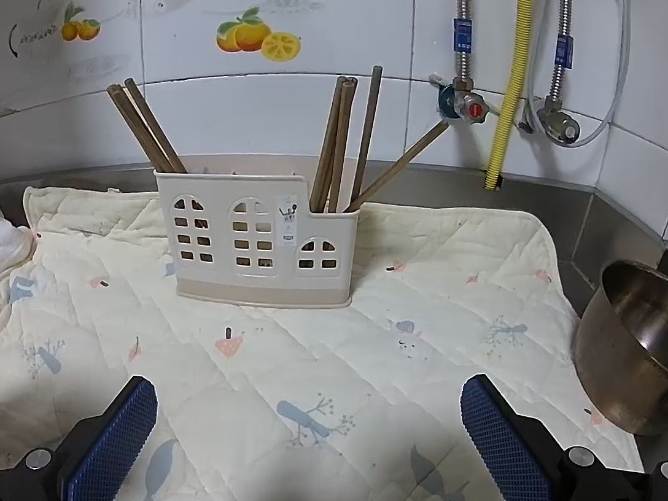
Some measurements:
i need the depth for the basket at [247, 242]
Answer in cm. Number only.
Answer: 35.7
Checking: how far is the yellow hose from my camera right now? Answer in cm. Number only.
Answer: 43.6
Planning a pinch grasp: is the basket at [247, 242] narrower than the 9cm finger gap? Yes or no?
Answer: no
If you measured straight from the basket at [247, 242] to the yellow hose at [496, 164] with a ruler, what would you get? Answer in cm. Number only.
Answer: 33.5
